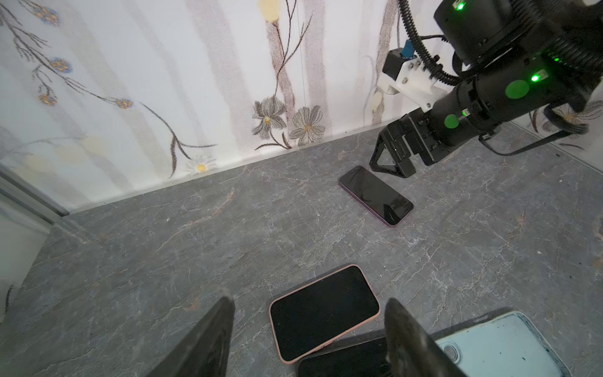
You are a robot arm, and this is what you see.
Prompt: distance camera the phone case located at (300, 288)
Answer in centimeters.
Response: 31.7

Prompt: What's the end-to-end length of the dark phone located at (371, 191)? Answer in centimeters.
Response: 14.1

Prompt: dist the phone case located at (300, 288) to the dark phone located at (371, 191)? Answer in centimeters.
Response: 22.5

